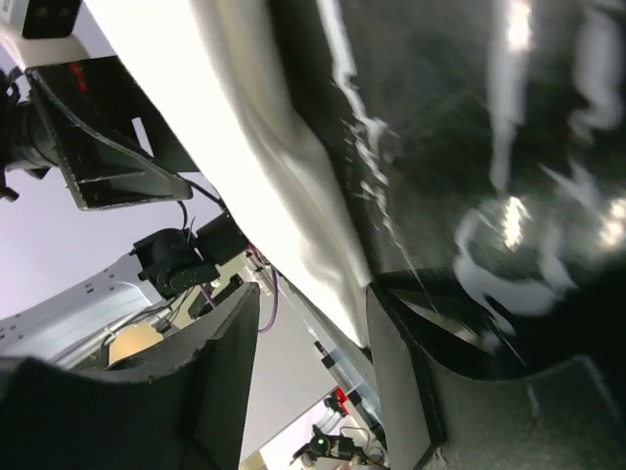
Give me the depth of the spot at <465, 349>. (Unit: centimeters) about 8 centimeters
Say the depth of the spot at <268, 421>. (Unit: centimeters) about 224 centimeters
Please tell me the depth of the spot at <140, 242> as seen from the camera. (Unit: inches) about 20 inches
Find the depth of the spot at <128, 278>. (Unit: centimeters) about 49 centimeters
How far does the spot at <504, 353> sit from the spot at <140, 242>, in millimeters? about 514 millimeters
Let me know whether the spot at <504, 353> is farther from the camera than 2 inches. yes
